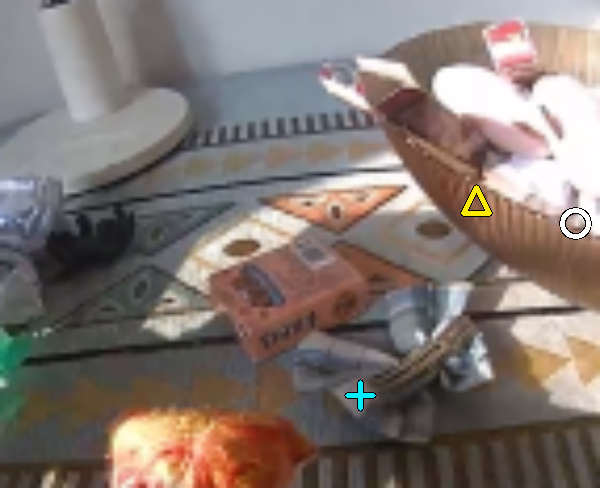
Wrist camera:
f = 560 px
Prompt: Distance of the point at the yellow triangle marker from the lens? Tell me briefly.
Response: Estimated at 190 mm.

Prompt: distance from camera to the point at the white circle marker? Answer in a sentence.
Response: It's about 243 mm away.

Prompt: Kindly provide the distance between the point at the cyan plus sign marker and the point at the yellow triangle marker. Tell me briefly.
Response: Just about 79 mm.

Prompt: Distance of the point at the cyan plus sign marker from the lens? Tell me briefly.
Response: Around 188 mm.

